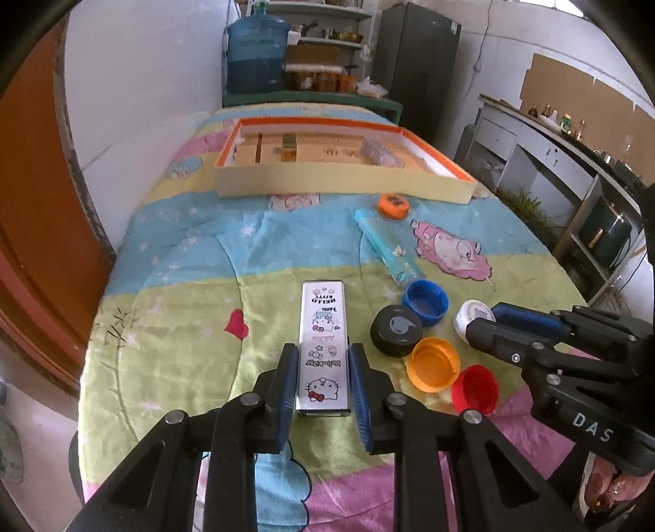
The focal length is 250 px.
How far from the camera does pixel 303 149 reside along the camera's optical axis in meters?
0.307

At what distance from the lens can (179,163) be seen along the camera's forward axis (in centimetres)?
27.8

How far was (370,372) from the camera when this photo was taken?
0.314ft

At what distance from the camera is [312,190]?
0.233 metres

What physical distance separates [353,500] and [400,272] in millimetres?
141

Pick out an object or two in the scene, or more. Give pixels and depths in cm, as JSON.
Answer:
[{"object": "red cap", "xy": [475, 388], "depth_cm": 11.8}, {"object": "open orange cap", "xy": [433, 364], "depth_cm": 12.8}, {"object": "black cap", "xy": [395, 329], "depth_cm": 13.4}, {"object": "blue cap", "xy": [425, 303], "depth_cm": 15.9}, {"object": "long white cartoon-cat box", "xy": [323, 327], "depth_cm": 12.6}]

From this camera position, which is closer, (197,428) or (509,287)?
(197,428)

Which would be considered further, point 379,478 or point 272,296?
point 272,296

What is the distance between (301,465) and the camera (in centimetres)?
9.3

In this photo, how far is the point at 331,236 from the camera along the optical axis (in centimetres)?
19.5

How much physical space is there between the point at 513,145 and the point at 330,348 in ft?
4.953

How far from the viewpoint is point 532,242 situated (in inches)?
9.90

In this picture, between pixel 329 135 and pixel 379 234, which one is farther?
pixel 329 135

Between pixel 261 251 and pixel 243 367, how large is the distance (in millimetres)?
86

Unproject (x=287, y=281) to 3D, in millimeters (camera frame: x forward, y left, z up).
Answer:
(161, 23, 3)

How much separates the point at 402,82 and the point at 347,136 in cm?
188.6

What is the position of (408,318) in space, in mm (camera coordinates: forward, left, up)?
(140, -49, -19)

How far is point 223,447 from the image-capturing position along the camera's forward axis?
2.19 inches
